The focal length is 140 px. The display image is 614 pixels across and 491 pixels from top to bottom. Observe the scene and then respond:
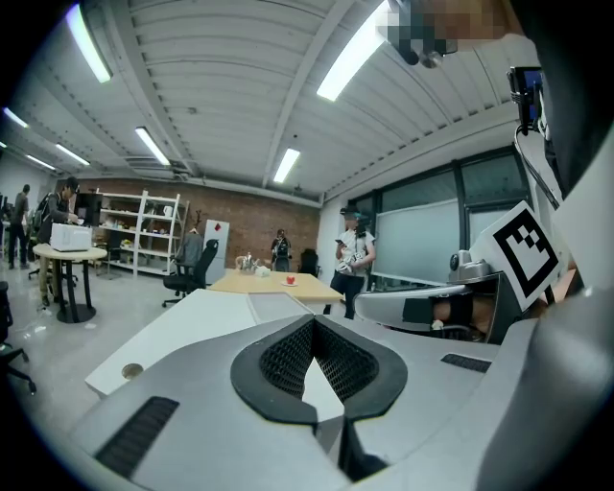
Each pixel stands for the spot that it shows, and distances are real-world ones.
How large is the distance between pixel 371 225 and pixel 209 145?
3.678 metres

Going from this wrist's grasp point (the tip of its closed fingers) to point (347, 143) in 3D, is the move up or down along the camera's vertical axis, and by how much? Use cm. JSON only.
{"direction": "up", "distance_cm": 167.8}

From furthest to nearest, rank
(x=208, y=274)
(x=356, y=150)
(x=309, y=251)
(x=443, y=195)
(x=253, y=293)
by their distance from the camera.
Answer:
(x=309, y=251) → (x=208, y=274) → (x=356, y=150) → (x=443, y=195) → (x=253, y=293)

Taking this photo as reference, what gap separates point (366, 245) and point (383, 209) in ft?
5.594

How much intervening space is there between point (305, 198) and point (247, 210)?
72.07 inches

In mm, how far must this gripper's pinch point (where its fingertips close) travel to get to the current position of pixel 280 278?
1475

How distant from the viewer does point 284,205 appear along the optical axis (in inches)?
165.63

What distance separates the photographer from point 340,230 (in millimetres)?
3648

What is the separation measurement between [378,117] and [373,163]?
1.079 metres

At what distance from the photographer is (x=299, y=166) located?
293.3 centimetres

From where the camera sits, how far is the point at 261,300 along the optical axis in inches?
29.48

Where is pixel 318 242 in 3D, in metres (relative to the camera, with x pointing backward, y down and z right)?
(-4.528, -0.029, 0.213)

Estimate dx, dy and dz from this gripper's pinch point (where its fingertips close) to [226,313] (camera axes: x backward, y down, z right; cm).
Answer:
(-45.5, 26.4, -38.9)

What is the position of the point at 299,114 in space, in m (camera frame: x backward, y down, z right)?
(-1.578, -1.737, -0.155)

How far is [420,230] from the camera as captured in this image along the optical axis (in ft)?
6.574

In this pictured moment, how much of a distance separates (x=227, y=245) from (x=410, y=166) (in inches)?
172.14

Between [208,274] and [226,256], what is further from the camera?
[226,256]

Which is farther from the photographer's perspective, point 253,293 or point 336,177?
point 336,177

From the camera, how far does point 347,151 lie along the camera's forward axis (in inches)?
88.24

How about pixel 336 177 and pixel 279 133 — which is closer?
pixel 279 133

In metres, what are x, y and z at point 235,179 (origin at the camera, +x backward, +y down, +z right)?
(-3.710, -1.822, -2.176)

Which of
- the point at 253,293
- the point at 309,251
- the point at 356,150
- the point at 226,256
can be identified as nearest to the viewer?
the point at 253,293

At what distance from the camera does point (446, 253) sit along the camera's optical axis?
1601 millimetres

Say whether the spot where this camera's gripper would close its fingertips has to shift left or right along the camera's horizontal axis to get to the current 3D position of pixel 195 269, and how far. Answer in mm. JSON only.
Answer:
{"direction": "left", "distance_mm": 1778}

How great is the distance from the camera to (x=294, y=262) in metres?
4.278

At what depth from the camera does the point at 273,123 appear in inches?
68.78

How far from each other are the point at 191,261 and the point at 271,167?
2728 millimetres
